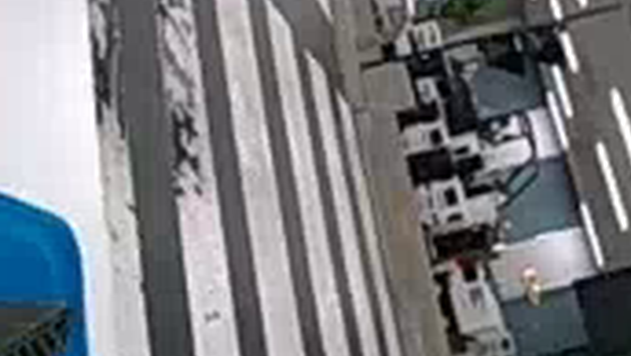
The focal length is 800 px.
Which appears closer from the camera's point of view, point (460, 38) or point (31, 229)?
point (31, 229)

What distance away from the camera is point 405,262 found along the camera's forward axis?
295.70 inches

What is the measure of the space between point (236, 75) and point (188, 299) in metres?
1.427

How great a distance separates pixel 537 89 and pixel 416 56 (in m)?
1.255

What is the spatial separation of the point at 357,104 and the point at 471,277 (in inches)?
92.59

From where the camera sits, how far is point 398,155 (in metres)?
7.628

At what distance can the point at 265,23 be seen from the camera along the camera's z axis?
4.640 meters

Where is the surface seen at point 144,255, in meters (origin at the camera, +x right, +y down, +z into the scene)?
(-0.510, 0.226, 2.478)

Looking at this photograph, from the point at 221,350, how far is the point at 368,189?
4193 mm

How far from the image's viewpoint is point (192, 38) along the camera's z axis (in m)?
3.327

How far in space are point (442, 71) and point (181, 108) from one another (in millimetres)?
4705

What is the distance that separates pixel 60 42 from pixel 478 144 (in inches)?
286.95

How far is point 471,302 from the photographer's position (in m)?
8.372

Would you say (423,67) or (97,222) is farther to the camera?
(423,67)

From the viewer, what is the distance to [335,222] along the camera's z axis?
5.275 metres

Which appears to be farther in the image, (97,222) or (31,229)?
(97,222)

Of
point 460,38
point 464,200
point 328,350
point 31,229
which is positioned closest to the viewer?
point 31,229

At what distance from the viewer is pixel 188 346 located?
2.660 metres

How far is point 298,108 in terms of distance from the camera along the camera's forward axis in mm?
4991

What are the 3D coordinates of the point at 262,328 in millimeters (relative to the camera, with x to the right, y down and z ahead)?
(-213, 611, 3396)

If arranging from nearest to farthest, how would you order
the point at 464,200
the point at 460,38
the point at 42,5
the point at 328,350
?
the point at 42,5 → the point at 328,350 → the point at 460,38 → the point at 464,200

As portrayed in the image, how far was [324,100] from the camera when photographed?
5894 mm

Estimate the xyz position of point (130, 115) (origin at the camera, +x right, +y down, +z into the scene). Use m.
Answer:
(-0.590, -0.205, 2.582)
